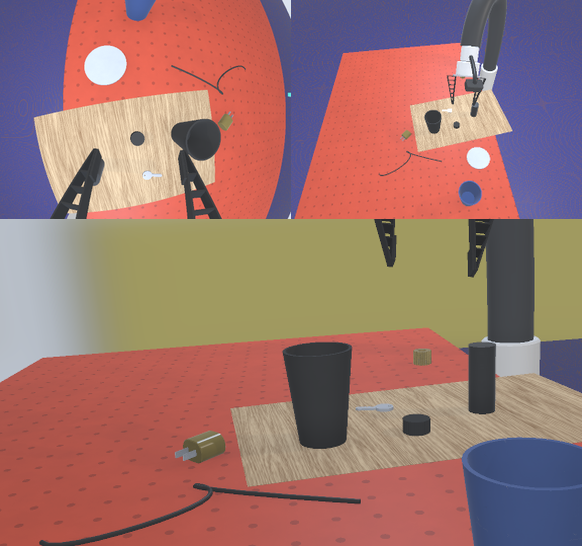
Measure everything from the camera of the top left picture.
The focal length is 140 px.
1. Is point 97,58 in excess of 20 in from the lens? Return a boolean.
false
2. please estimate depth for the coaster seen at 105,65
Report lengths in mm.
approx. 297 mm
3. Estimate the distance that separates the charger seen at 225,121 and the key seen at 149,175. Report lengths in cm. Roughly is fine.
approx. 23 cm
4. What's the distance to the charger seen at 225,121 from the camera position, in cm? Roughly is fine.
approx. 32 cm
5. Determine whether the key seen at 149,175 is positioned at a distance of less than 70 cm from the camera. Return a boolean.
true
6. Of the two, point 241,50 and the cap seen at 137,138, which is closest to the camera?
the cap seen at 137,138
